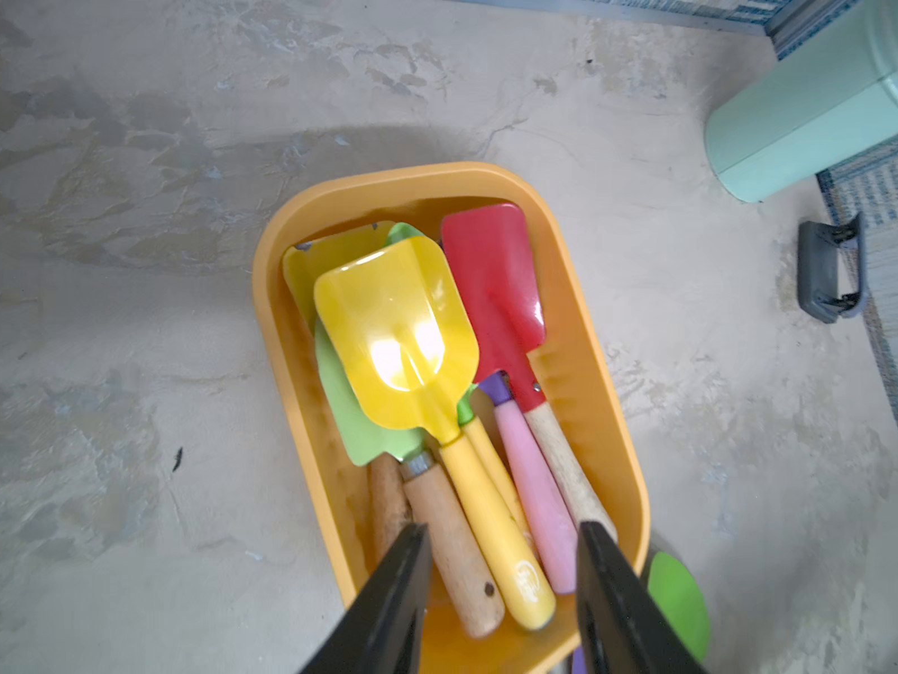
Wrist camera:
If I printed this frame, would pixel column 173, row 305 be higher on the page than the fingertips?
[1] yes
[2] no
[1]

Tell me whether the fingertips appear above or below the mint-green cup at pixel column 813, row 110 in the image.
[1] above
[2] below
[2]

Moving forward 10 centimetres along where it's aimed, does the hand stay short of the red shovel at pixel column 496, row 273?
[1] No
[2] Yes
[2]

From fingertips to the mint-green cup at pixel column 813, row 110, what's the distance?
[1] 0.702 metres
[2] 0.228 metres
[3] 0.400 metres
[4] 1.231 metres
[3]

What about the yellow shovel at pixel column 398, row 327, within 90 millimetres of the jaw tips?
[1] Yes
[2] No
[2]

